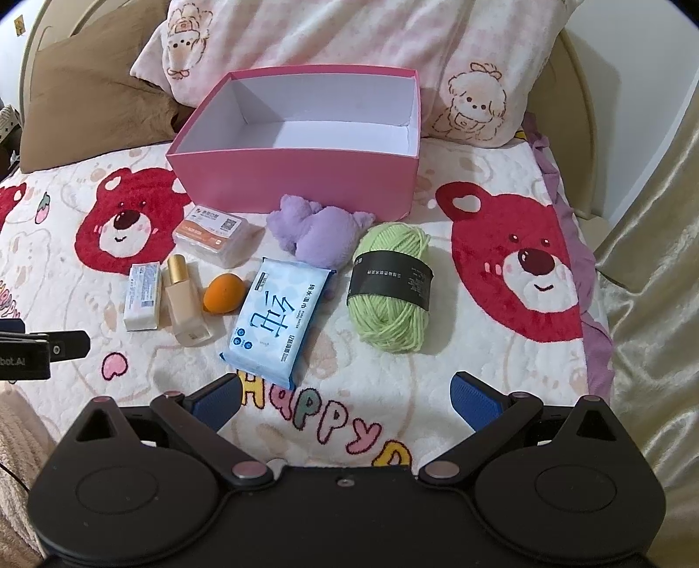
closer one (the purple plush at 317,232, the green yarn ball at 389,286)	green yarn ball
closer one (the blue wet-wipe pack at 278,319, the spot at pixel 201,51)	blue wet-wipe pack at 278,319
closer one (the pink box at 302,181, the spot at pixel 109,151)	pink box at 302,181
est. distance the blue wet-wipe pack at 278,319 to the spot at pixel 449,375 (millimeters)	175
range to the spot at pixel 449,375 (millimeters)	296
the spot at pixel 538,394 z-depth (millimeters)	278
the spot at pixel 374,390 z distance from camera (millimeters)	293
